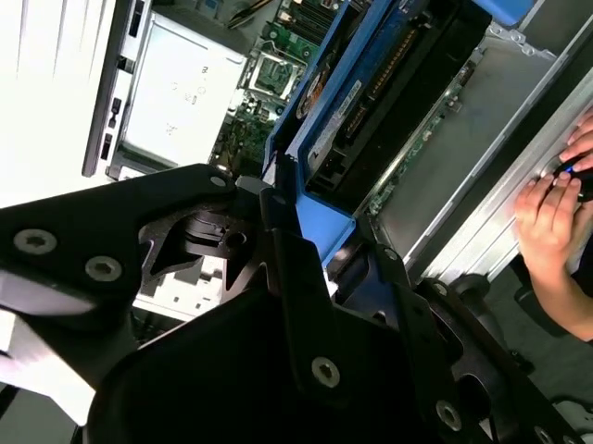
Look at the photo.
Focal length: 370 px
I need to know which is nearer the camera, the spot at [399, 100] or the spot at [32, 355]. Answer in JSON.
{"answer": "spot at [32, 355]"}
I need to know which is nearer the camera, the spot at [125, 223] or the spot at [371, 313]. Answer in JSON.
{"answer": "spot at [125, 223]"}
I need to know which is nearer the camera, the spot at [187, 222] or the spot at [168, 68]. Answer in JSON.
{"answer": "spot at [187, 222]"}
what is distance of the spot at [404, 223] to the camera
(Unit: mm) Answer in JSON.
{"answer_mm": 447}
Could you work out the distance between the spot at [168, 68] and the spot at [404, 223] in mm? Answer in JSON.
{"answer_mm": 308}
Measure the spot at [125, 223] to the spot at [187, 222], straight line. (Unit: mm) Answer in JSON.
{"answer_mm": 24}
